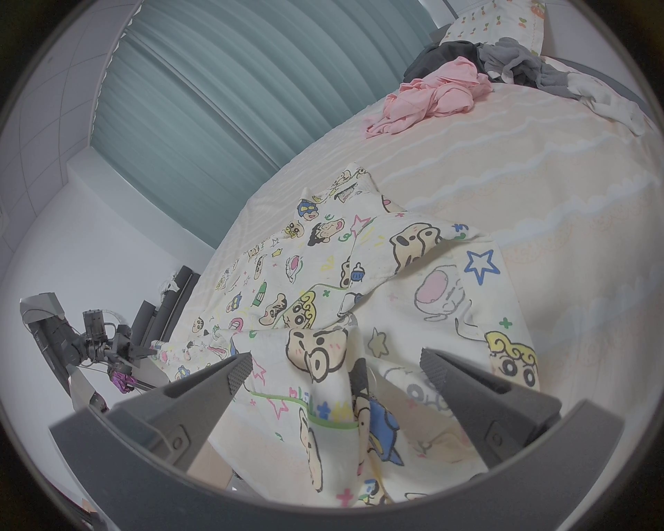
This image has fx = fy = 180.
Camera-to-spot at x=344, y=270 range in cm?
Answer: Roughly 19.3 cm.
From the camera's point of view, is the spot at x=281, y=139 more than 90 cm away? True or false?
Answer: True.
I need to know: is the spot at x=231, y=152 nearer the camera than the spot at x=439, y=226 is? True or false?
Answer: False.
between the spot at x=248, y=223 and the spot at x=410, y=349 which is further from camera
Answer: The spot at x=248, y=223.
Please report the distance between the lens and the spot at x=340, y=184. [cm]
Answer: Roughly 31.5 cm.
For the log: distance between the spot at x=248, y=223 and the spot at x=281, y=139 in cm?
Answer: Roughly 97.4 cm.
